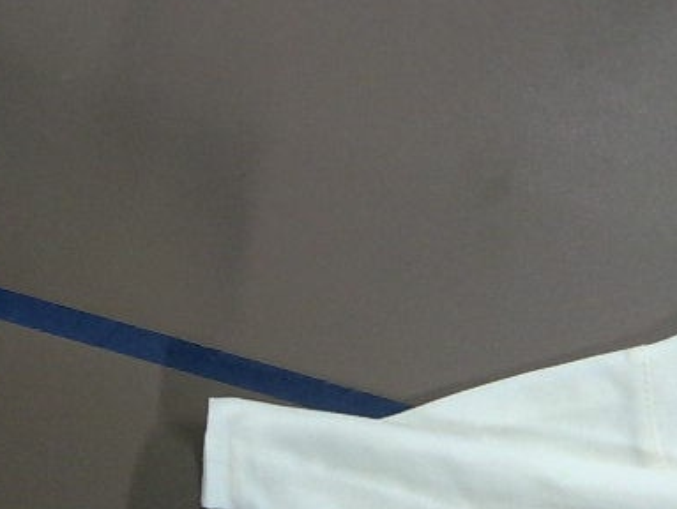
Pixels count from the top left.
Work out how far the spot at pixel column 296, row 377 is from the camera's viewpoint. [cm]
27.8 cm.

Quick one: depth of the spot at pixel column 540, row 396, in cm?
I'd say 29.1 cm.

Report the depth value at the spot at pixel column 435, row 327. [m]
Somewhere near 0.289 m.

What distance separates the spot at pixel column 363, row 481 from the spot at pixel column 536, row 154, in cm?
roughly 13.1 cm

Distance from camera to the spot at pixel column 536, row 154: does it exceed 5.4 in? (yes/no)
Yes

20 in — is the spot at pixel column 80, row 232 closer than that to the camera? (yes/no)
Yes

